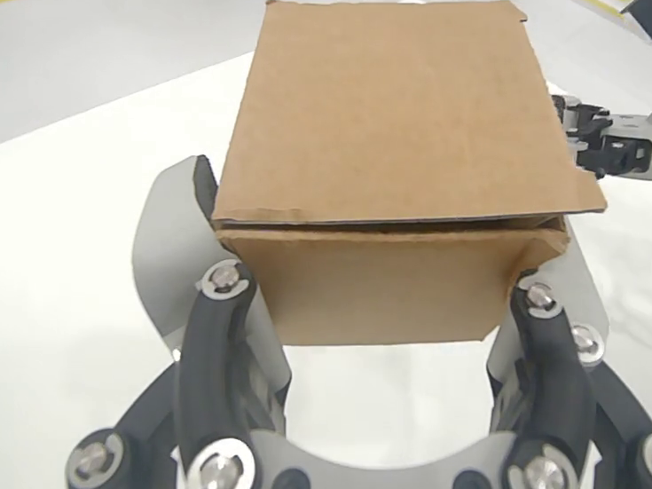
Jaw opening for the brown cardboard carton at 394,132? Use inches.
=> 3.3 inches
